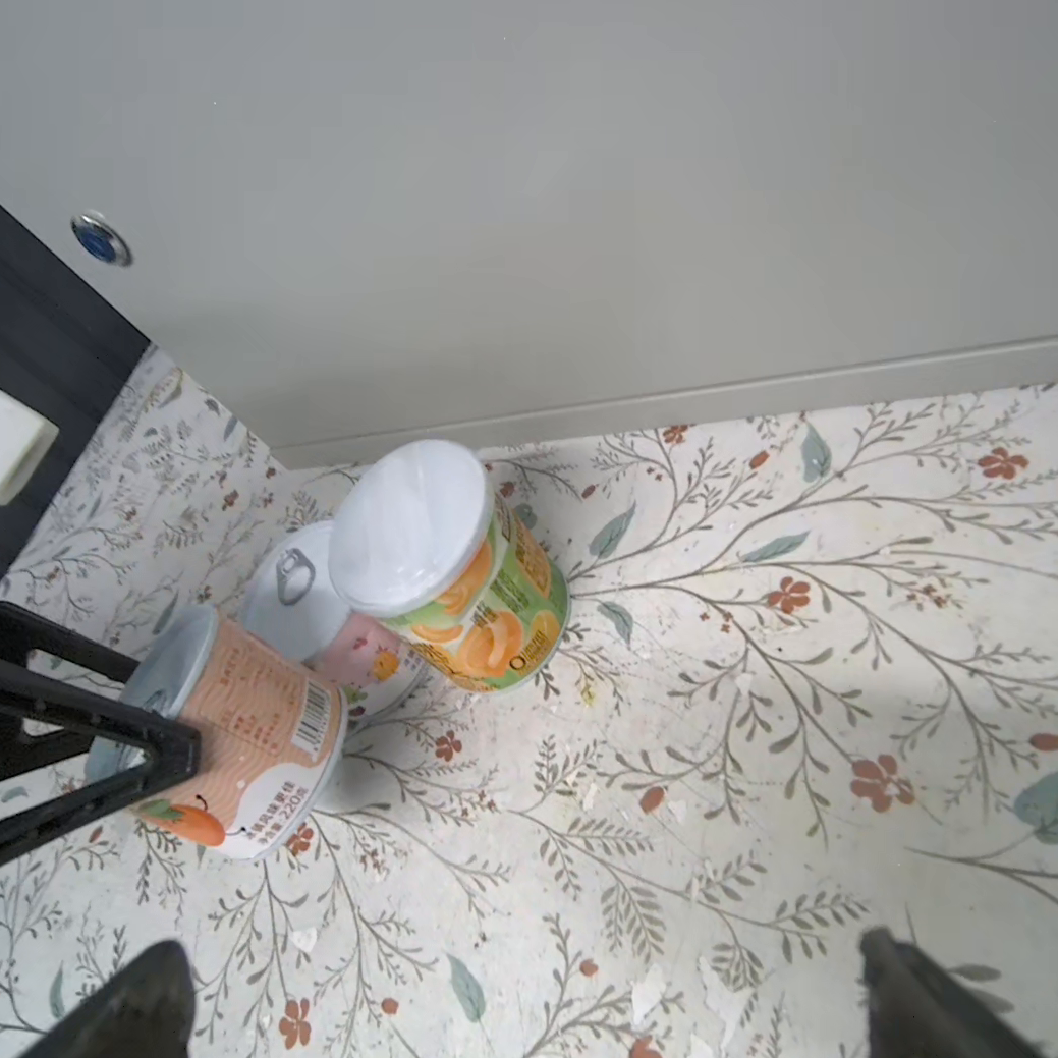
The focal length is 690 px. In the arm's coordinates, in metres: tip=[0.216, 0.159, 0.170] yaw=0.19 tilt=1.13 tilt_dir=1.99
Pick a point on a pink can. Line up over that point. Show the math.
Pink can: at (300, 616)
Going straight down, the gripper lands at: (756, 1044)
Offset right in the image ≈ -0.164 m
Offset up in the image ≈ 0.161 m
Image right, in the arm's axes = (cos(yaw), sin(yaw)) = (cos(0.19), sin(0.19)) = (0.982, 0.189)
Image up, in the arm's axes = (-sin(yaw), cos(yaw)) = (-0.189, 0.982)
Move = offset right × image right + offset up × image up = -0.164 × (0.982, 0.189) + 0.161 × (-0.189, 0.982) = (-0.191, 0.127) m
New position = tip + move = (0.216, 0.159) + (-0.191, 0.127) = (0.025, 0.286) m
Length of the move = √((-0.191)² + 0.127²) = 0.229 m
Lined up before the move (within 0.02 m)? 0.229 ≥ 0.02, so no
